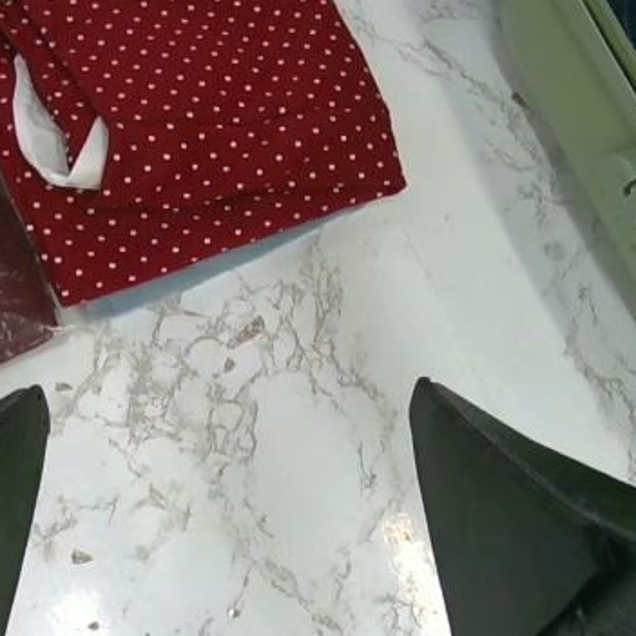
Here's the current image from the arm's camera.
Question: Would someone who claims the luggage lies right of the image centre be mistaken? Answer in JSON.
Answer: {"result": "no"}

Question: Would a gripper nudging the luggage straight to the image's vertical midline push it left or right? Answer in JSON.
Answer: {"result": "left"}

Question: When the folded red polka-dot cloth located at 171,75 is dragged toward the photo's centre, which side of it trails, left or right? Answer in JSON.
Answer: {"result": "left"}

